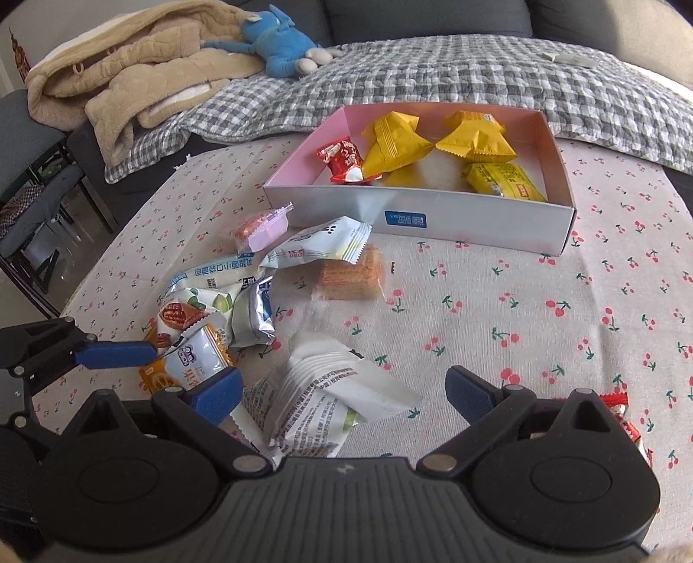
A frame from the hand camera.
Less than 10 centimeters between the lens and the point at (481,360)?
no

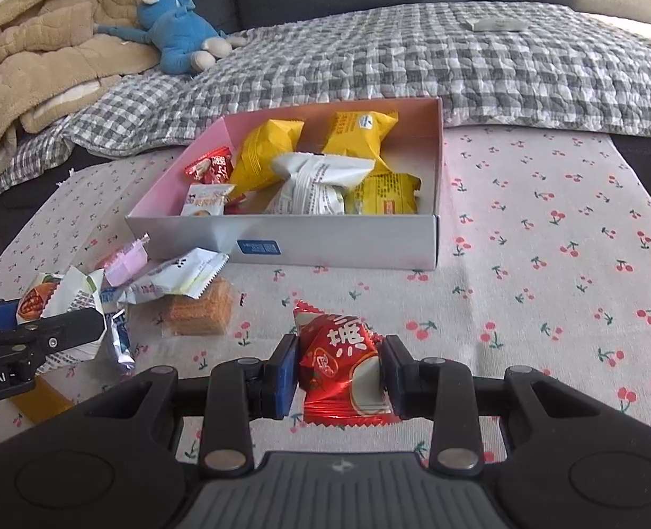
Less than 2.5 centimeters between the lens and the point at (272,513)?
no

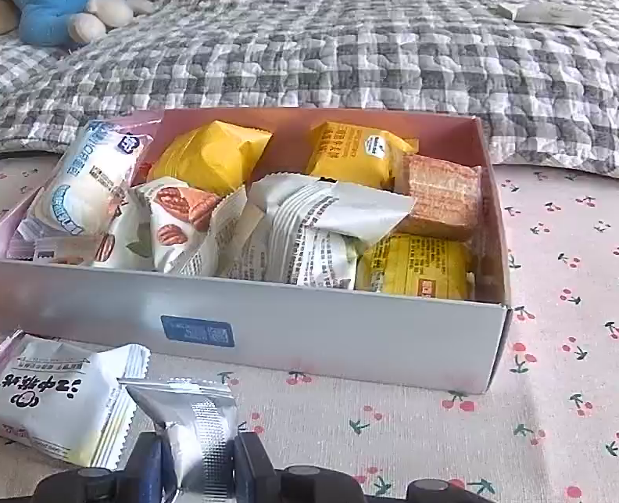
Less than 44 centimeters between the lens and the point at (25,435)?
yes

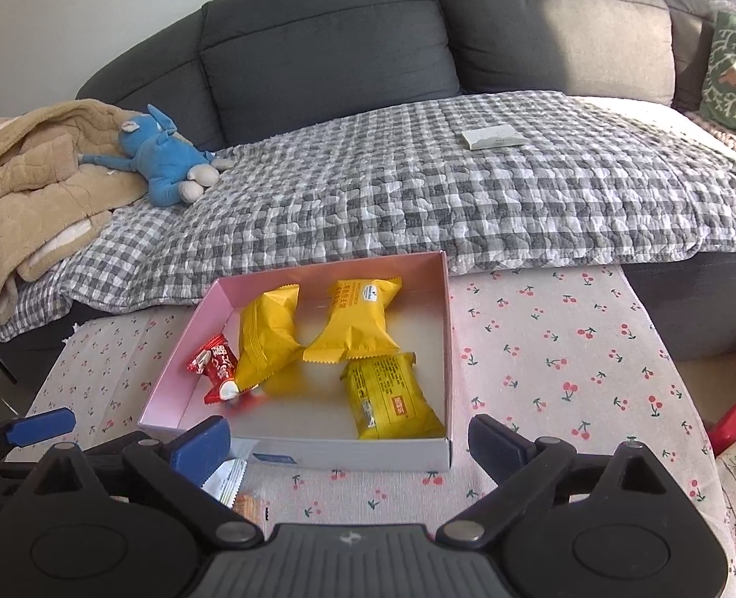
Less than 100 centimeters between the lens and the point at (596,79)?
yes

